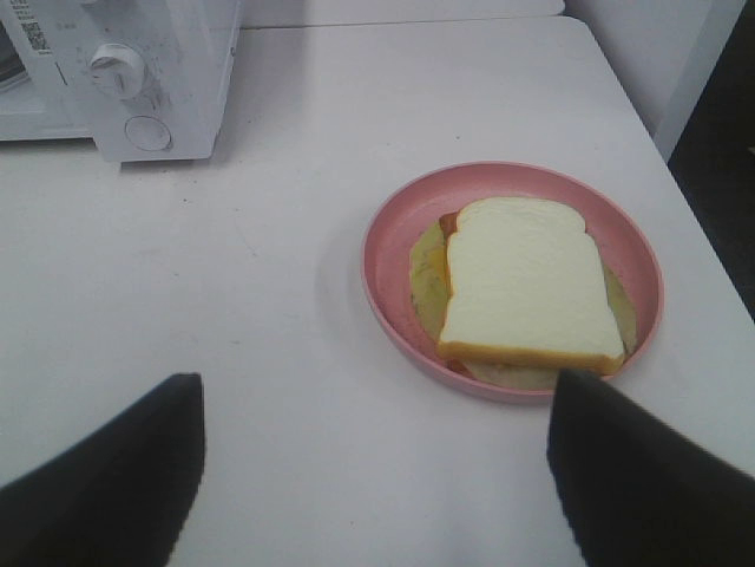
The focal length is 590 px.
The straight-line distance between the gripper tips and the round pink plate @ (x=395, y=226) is 13.7 inches.
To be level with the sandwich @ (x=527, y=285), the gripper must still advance 9.6 inches.
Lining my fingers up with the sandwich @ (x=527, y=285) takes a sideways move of 4.0 inches right.
